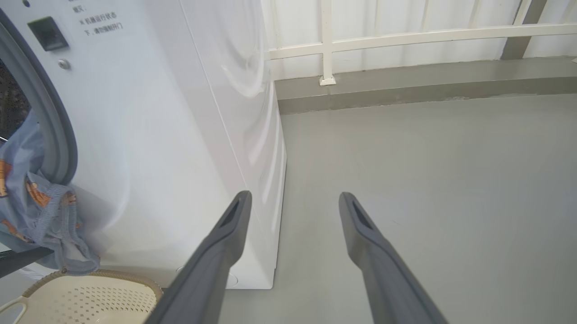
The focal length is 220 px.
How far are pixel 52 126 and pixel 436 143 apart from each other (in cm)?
81.7

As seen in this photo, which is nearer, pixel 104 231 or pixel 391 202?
pixel 104 231

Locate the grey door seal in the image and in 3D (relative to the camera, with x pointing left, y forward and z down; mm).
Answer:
[54, 121], at (226, 198, -39)

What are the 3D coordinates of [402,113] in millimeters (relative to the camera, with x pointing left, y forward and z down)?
(-415, 813, -179)

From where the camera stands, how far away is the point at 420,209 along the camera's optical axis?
500 millimetres

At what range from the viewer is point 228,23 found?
250 millimetres

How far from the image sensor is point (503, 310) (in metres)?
0.33

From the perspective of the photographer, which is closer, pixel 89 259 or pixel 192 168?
pixel 192 168

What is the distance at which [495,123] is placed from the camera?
0.69m

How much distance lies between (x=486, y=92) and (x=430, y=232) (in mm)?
705

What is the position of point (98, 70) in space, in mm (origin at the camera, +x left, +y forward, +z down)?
(134, 147, -64)

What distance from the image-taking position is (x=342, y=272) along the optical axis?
1.383ft

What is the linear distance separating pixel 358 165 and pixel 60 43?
62.2 cm

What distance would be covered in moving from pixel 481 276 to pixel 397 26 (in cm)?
81.9

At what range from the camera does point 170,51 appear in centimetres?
14.6

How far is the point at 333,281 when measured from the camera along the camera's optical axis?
41.3 centimetres

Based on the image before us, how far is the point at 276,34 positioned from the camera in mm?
811

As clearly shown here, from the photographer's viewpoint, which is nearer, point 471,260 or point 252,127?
point 252,127
